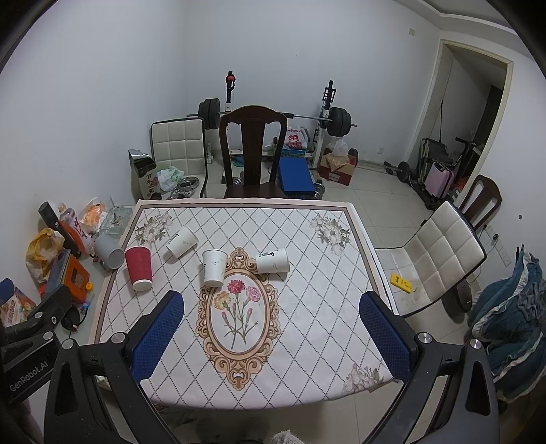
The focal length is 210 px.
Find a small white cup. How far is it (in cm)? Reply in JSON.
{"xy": [184, 239], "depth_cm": 60.2}
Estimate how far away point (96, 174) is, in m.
0.72
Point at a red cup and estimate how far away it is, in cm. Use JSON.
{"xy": [137, 256], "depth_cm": 51.7}
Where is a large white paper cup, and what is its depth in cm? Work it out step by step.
Position in the image: (215, 259)
Edge pixels: (215, 249), (215, 287)
Apparent size = 287 - 249 = 38 px
True size ~ 10.4 cm
Distance = focal length * true size / apparent size = 210 * 10.4 / 38 = 57.5 cm
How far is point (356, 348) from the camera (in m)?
0.47
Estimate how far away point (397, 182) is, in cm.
261.2
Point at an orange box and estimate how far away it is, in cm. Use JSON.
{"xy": [342, 175], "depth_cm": 225.3}
